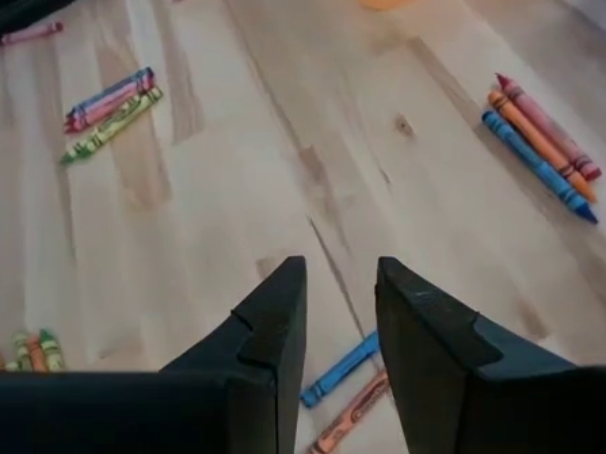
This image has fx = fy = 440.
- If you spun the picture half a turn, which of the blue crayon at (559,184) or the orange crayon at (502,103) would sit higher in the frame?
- The blue crayon
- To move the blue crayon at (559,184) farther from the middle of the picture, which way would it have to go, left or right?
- Right
